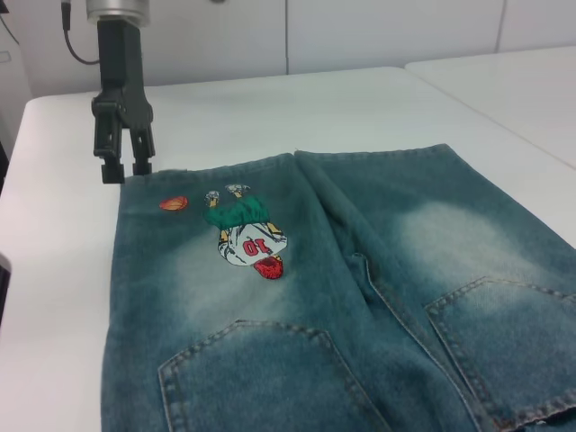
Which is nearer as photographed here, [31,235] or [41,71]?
[31,235]

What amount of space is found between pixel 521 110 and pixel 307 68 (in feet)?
1.156

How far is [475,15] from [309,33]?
0.305m

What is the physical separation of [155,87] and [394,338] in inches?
25.04

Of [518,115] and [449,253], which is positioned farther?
[518,115]

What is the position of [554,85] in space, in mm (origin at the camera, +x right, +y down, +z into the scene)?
(408, -207, 859)

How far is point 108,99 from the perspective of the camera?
450 millimetres

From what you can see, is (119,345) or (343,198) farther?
(343,198)

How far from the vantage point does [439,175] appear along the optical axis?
1.923ft

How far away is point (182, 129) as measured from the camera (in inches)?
27.92

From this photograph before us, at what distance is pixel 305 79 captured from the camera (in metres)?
0.893

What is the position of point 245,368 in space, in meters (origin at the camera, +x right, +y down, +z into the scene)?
(-0.031, 0.097, 0.351)

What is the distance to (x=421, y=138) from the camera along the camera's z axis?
0.682 metres

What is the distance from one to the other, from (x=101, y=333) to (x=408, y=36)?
2.511 feet

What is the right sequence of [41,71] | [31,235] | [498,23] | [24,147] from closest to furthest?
[31,235]
[24,147]
[41,71]
[498,23]

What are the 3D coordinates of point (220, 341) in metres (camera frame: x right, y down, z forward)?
(-0.049, 0.084, 0.371)

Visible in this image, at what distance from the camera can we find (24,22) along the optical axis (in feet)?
2.551

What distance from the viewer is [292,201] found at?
52.8cm

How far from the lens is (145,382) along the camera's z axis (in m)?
0.341

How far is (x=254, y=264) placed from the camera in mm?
448

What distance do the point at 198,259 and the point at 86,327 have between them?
4.03 inches

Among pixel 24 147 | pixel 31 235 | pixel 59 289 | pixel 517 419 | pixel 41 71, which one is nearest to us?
pixel 517 419

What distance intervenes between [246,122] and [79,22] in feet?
0.982
